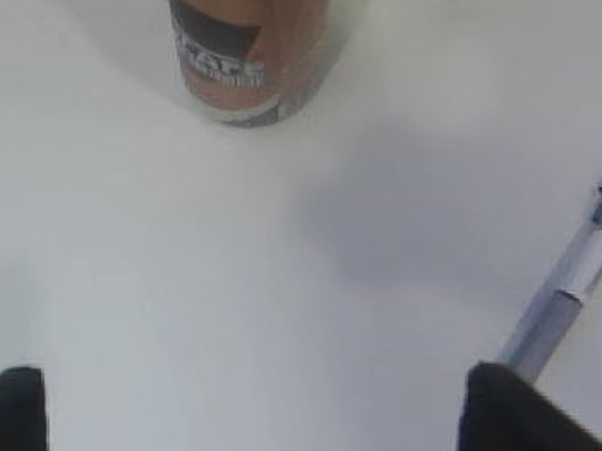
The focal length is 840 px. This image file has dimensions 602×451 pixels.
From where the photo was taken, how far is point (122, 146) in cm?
35.0

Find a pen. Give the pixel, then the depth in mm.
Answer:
(592,254), 338 mm

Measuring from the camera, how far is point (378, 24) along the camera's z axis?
0.371 metres

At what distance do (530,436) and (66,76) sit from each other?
30.1 cm

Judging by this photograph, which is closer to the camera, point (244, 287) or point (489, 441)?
point (489, 441)

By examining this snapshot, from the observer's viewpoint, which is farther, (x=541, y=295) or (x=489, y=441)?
(x=541, y=295)

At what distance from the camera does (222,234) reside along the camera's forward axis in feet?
1.122

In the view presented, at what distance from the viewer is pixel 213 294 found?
0.335 m

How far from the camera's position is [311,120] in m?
0.357

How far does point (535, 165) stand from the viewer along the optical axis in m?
0.357

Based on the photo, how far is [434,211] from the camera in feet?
1.145

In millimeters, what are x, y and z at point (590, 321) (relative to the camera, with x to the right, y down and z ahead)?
(112, 37, 341)

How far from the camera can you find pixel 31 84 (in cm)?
35.5

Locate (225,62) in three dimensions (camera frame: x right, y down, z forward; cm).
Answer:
(-2.6, -5.7, 29.3)

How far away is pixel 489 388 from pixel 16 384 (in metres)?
0.061

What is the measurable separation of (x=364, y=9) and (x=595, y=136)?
111 mm

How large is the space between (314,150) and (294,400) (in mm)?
103
